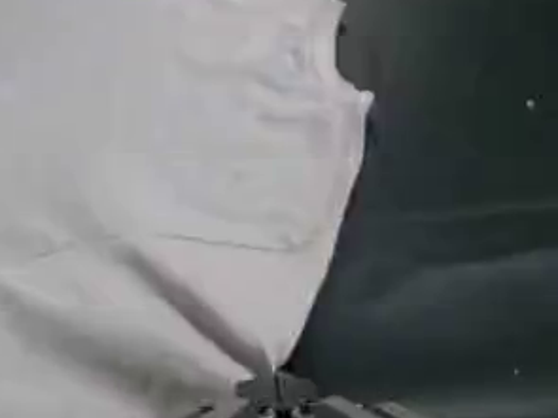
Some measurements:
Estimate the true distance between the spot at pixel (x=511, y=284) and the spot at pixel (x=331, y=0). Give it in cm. 35.6 cm
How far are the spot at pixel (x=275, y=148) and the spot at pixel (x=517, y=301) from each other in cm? 17.6 cm
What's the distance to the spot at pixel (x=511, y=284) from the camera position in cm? 31.9 cm
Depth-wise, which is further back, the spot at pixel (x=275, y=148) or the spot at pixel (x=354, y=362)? the spot at pixel (x=275, y=148)
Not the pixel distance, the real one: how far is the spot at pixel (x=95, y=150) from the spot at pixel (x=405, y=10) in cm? 32.5 cm
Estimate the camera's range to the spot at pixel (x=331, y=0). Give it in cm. 58.1 cm
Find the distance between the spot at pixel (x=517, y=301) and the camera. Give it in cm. 31.0 cm
